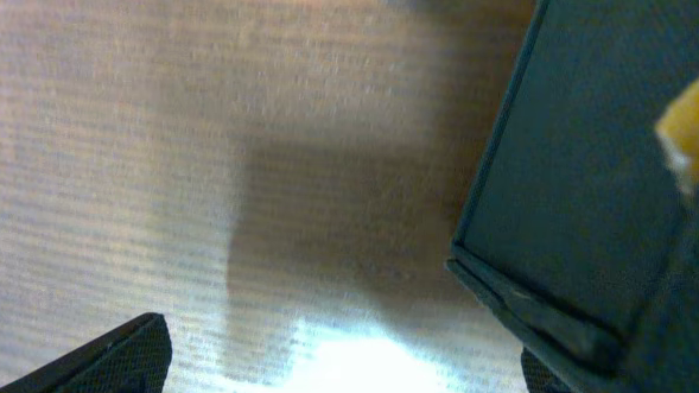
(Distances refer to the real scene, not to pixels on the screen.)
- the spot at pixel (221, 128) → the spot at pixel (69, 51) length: 60 mm
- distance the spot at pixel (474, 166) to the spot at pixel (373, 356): 66 mm
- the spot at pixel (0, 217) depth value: 130 mm
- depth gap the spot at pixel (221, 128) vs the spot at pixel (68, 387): 60 mm
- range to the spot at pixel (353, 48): 119 mm
